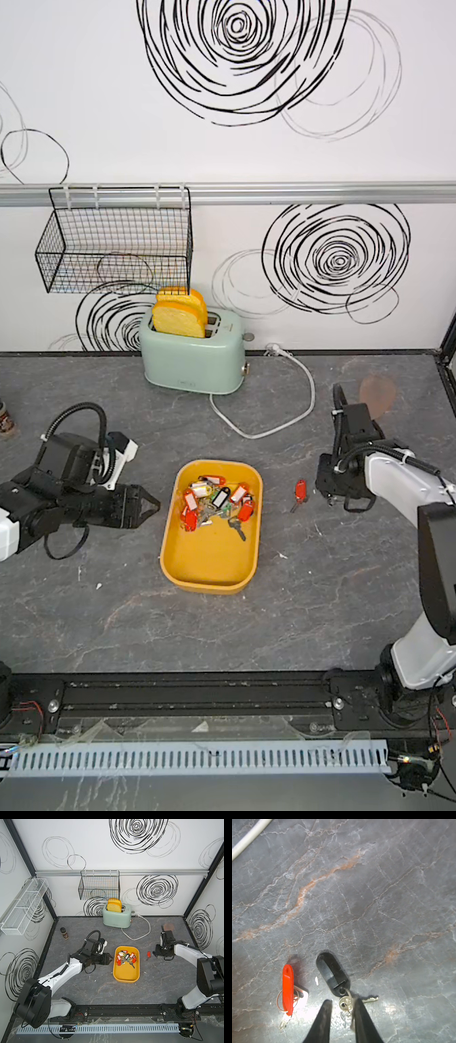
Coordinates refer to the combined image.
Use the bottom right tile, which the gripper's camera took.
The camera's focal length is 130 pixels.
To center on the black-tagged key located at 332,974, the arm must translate left.
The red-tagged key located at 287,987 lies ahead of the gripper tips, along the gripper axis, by 2.9 cm.
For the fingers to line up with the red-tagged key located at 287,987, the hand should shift 5.8 cm to the left.
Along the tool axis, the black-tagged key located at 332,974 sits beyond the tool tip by 3.7 cm.
